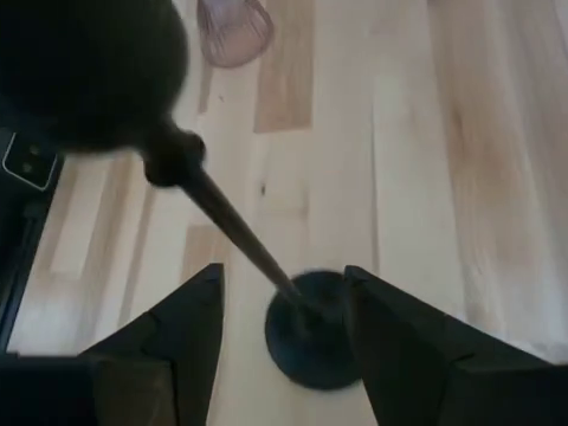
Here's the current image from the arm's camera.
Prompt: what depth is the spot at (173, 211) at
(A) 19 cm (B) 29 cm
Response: B

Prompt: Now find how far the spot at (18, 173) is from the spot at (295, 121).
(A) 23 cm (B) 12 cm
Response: A

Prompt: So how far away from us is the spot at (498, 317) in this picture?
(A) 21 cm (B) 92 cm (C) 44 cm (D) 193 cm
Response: A

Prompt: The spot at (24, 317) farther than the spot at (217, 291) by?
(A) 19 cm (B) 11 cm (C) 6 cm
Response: A

